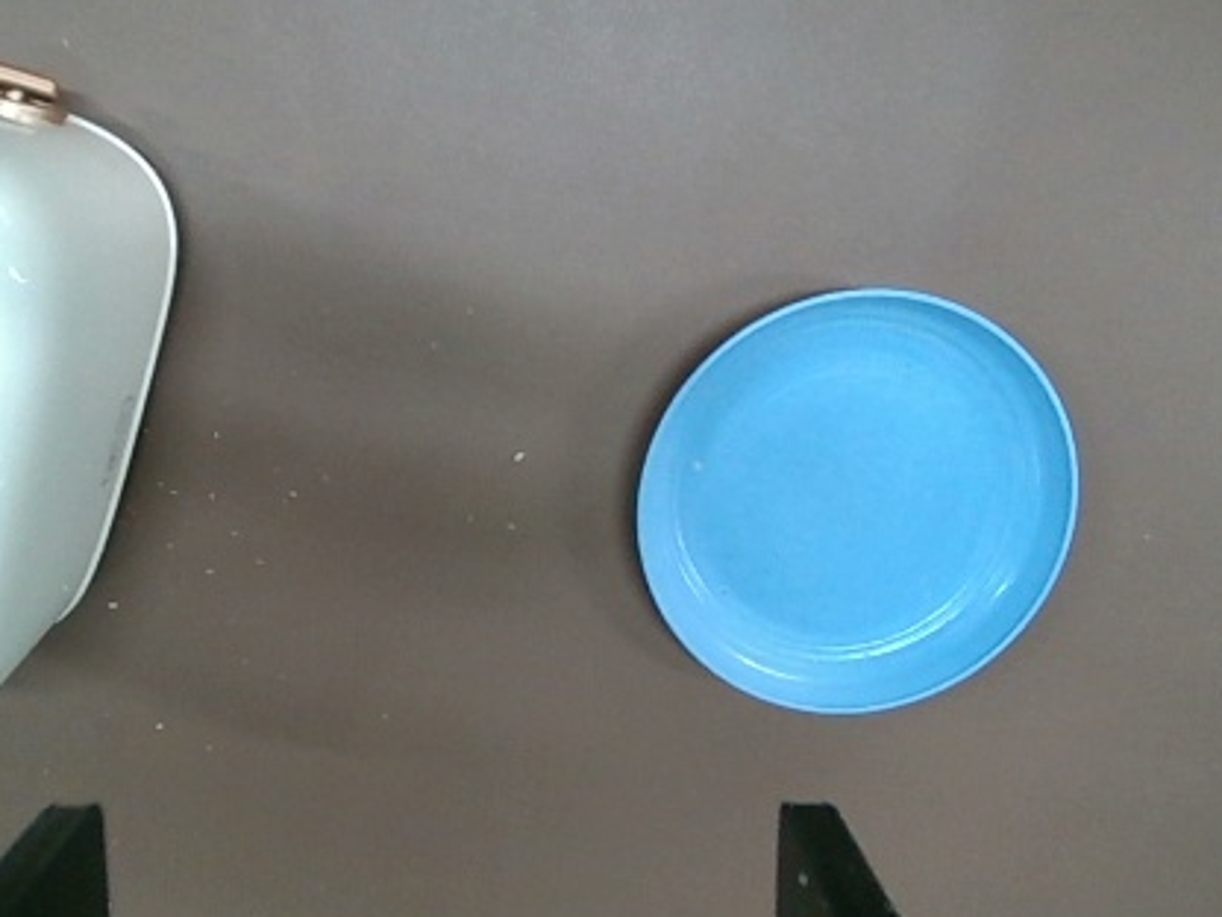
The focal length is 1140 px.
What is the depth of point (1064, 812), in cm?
57.5
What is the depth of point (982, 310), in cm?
51.4
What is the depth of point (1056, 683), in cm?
55.8
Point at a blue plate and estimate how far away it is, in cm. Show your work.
Pixel: (856, 486)
Endpoints: (699, 659), (1015, 343)
Apparent size = sqrt((1015 - 699)^2 + (659 - 343)^2) = 447 px
Actual size: about 19.8 cm
Depth = focal length * actual size / apparent size = 1140 * 19.8 / 447 = 50.5 cm
